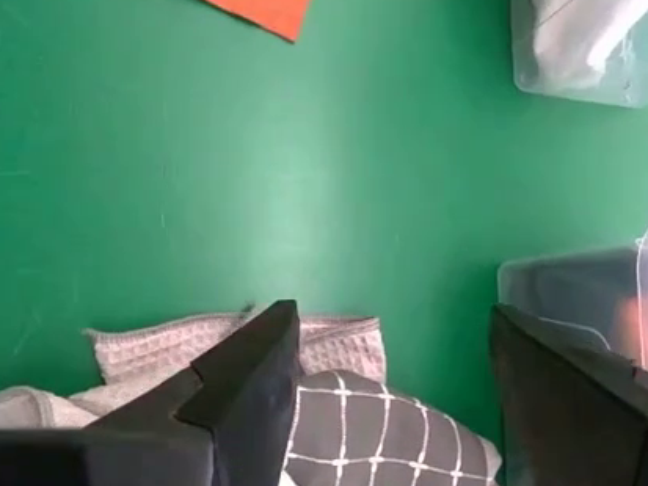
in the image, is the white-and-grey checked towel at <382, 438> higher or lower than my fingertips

The white-and-grey checked towel at <382, 438> is lower in the image.

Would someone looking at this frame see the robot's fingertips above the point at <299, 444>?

Yes.

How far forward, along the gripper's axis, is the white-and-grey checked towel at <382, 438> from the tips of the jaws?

About 0.127 m, forward only.

